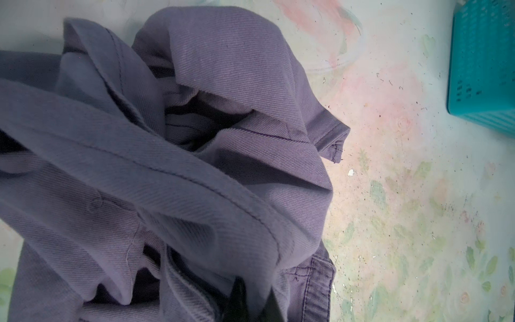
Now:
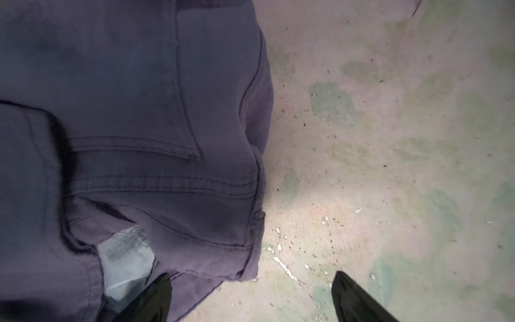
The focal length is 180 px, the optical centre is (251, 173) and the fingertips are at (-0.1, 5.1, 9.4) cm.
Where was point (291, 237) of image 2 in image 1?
[341, 264]
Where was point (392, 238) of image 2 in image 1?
[383, 276]
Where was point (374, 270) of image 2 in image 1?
[372, 294]
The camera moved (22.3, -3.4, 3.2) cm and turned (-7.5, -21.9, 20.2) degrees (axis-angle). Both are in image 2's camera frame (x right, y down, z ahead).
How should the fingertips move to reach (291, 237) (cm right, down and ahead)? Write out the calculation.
Match in image 1: (341, 264)
Lens distortion: small
With the camera's turn undone = (341, 264) rotated by (7.5, 21.9, -20.2) degrees = (479, 203)
Parallax in x = 479 - 291 = 188 px
Pixels from centre = 479 - 251 = 228 px
Depth = (focal length * move right - pixels from centre * move ahead) / parallax = (180 * 22.3 - 228 * 3.2) / 188 = (4014 - 729.6) / 188 = 3284.4 / 188 = 17.5 cm
Right of the camera: about 3.9 cm
Down from the camera: about 5.7 cm
From the fingertips = (right, down, depth) - fingertips = (3.9, 5.7, 17.5) - (-0.1, 5.1, 9.4) = (4.0, 0.6, 8.1) cm
Would closing now pinch that exact spot? no
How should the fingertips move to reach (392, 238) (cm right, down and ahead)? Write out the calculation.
Match in image 1: (383, 276)
Lens distortion: small
With the camera's turn undone = (383, 276) rotated by (7.5, 21.9, -20.2) degrees = (569, 204)
Parallax in x = 569 - 392 = 177 px
Pixels from centre = 569 - 251 = 318 px
Depth = (focal length * move right - pixels from centre * move ahead) / parallax = (180 * 22.3 - 318 * 3.2) / 177 = (4014 - 1017.6) / 177 = 2996.4 / 177 = 16.9 cm
Right of the camera: about 13.3 cm
Down from the camera: about 5.6 cm
From the fingertips = (right, down, depth) - fingertips = (13.3, 5.6, 16.9) - (-0.1, 5.1, 9.4) = (13.4, 0.5, 7.5) cm
Would closing now pinch that exact spot? no
